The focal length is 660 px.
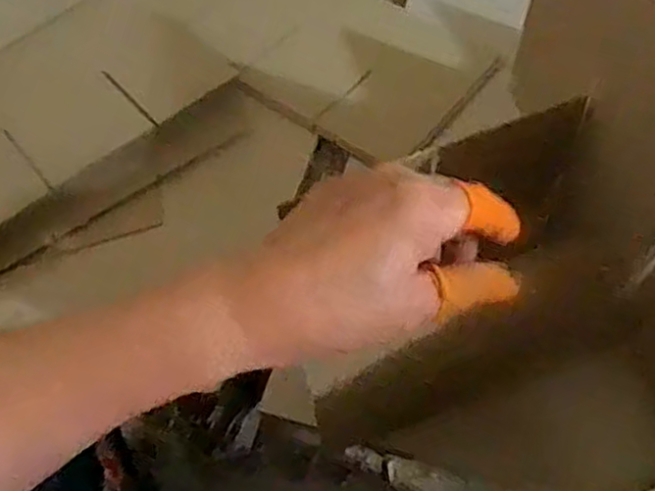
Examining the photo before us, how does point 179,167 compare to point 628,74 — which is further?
point 179,167

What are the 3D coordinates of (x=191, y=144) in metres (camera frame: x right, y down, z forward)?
(-0.117, -0.087, 0.568)

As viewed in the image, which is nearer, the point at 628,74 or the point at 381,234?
the point at 381,234

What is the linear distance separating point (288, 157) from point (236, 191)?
0.056m

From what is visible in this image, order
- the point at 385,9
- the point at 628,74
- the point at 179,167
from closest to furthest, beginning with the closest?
1. the point at 628,74
2. the point at 179,167
3. the point at 385,9

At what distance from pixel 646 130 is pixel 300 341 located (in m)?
0.246

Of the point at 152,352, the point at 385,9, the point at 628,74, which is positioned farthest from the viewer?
the point at 385,9

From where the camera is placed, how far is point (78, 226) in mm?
538

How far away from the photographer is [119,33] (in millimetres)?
620

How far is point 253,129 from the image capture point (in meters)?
0.584

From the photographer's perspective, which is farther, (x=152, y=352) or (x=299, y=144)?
(x=299, y=144)

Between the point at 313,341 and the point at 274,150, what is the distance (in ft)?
1.186

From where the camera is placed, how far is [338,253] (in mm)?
252

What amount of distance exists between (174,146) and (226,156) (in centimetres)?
4.6

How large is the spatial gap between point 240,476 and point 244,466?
1.2 centimetres

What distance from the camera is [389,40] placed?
638 millimetres

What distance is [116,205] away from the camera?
550 mm

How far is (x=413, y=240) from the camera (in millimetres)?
255

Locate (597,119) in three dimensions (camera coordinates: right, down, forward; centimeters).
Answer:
(15.5, -7.3, 37.9)

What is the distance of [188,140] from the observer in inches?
22.33

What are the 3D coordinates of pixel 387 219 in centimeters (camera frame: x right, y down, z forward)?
(2.3, -1.0, 25.3)

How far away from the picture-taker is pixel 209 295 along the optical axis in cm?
25.0

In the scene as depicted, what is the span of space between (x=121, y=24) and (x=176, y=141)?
0.148 metres
